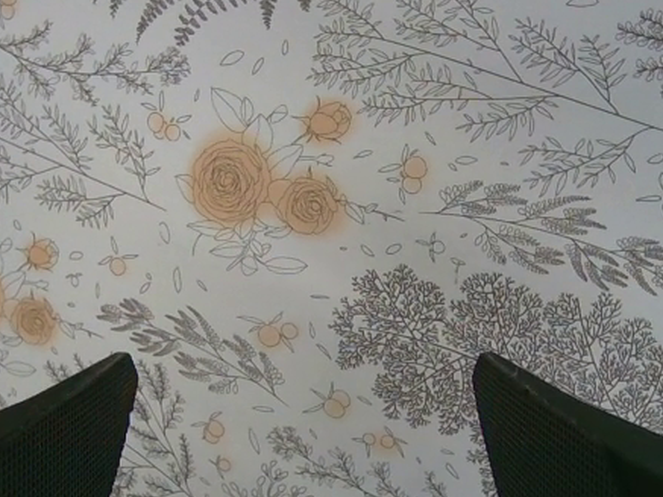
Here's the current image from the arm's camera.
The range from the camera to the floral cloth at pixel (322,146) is 10.9 in.
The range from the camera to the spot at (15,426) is 3.6 in.
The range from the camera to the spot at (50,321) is 12.6 in.
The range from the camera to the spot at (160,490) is 12.5 in.
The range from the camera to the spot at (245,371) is 11.7 in.
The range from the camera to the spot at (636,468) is 3.1 in.
